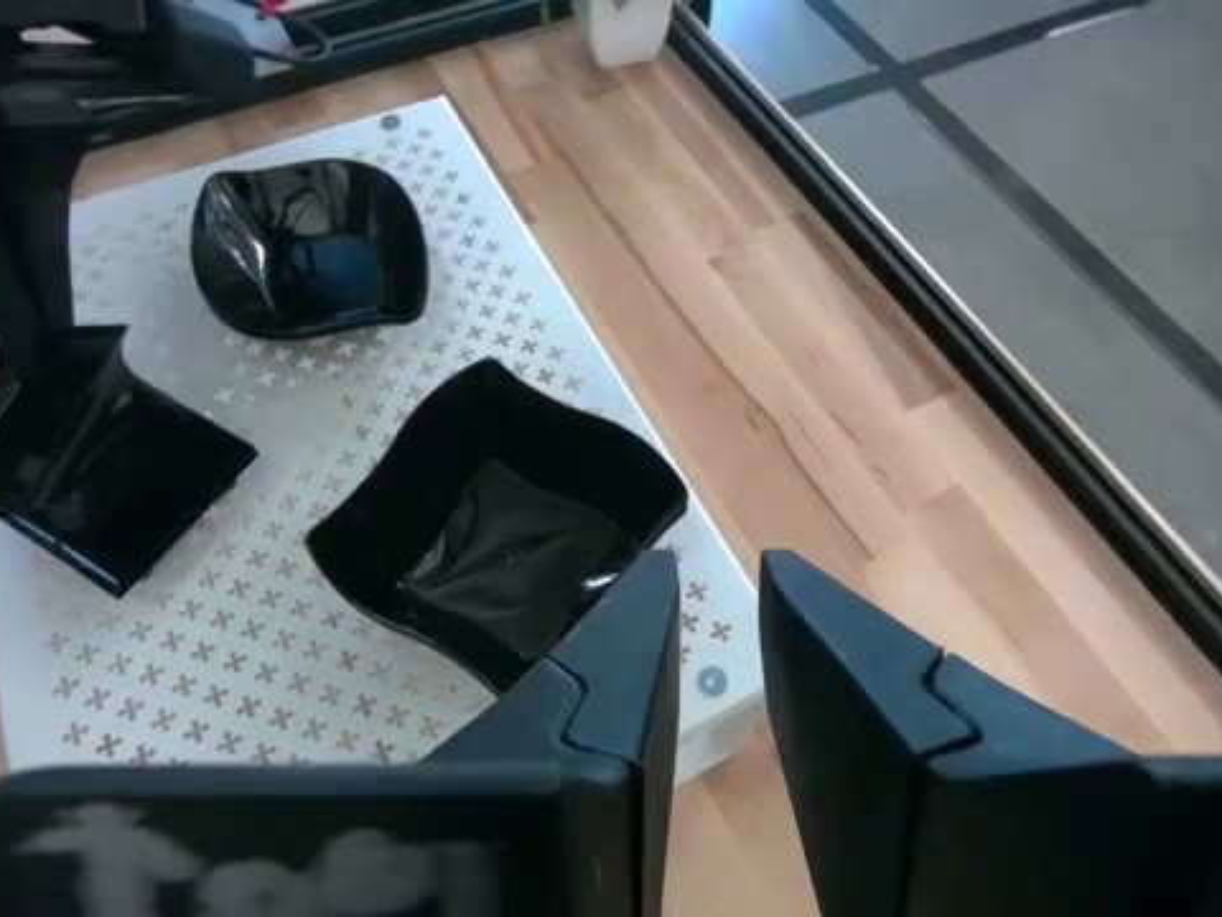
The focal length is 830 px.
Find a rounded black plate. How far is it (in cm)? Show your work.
Pixel: (306, 243)
Opposite edges: (194, 264), (421, 233)
Size in the image = √((421 - 194)² + (264 - 233)²) = 229 px
True size ≈ 8.3 cm
Depth = focal length · true size / size in the image = 830 · 8.3 / 229 = 30.1 cm
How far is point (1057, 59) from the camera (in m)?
2.128
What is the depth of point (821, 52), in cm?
208.1
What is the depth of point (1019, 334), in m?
1.637
